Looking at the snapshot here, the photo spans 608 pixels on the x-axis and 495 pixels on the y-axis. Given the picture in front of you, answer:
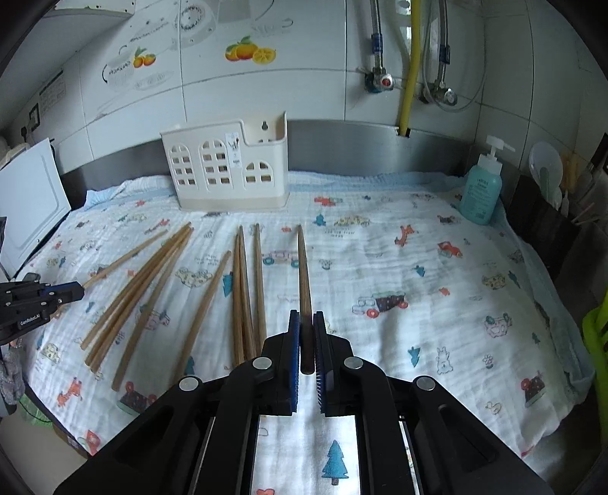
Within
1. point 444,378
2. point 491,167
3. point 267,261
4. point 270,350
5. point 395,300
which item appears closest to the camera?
point 270,350

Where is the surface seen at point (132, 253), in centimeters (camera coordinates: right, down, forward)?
(-25.0, 0.6, 27.9)

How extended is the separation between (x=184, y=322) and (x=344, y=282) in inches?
6.51

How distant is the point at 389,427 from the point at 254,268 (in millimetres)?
228

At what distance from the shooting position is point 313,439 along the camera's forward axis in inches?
4.75

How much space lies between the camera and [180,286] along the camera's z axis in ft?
0.762

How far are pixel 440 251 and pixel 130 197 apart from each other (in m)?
0.614

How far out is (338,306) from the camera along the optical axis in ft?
0.704

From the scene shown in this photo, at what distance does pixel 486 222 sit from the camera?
333 millimetres

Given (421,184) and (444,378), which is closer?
(444,378)

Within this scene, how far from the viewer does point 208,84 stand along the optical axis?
1.195 ft

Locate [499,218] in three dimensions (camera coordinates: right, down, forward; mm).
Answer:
(351, -58, 313)

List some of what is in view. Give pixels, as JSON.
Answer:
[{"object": "darker chopstick", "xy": [302, 266]}]

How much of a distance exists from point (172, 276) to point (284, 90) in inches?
15.14

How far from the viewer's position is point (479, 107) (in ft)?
1.189

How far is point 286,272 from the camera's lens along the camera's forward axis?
0.827ft

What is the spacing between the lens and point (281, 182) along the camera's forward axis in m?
0.332

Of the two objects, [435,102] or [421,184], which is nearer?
[435,102]
